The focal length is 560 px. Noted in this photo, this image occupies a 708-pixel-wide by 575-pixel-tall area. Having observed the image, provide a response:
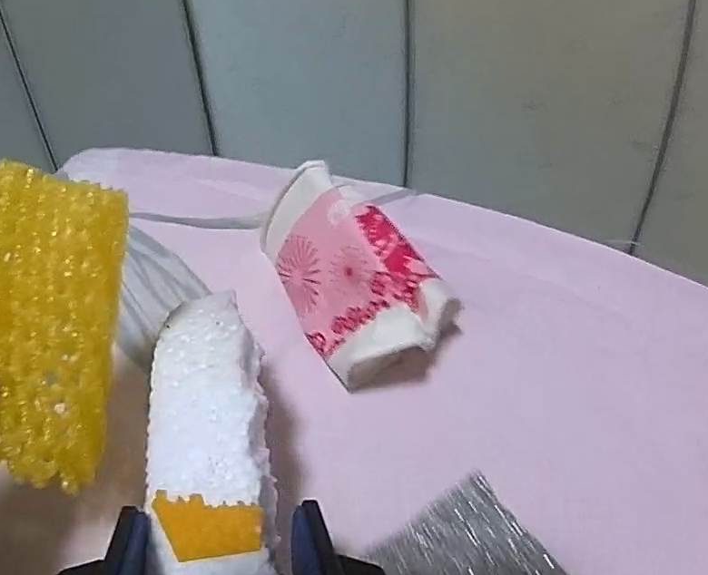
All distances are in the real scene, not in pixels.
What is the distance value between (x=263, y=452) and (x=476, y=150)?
0.822 meters

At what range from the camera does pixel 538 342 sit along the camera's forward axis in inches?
8.22

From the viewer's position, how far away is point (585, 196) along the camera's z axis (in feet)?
2.744

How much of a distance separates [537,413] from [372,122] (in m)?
0.785

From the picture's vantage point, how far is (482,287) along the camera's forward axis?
0.226 metres

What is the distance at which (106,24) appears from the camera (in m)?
0.707

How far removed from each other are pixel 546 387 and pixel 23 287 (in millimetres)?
173

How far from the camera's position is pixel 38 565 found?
136 millimetres

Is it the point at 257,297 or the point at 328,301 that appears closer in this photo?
the point at 328,301

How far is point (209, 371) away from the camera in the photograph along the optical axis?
0.421 ft

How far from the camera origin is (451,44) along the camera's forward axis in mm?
769

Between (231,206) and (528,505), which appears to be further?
(231,206)

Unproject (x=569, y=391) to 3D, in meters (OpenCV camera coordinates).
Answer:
(0.081, 0.035, 0.195)

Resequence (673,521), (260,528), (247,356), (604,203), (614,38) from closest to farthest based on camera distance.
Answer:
(260,528), (247,356), (673,521), (614,38), (604,203)

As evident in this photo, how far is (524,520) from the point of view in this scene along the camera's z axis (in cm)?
16.0

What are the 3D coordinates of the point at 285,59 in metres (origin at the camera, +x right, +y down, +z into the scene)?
(-0.096, -0.385, 0.882)

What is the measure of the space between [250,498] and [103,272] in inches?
2.38

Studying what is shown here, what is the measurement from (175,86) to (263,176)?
745mm

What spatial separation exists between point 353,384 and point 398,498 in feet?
0.142

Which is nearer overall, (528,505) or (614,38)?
(528,505)

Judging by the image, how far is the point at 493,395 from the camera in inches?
7.60

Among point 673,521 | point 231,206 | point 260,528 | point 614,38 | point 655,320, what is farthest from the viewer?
point 614,38

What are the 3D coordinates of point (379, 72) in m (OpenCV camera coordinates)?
(0.055, -0.341, 0.844)
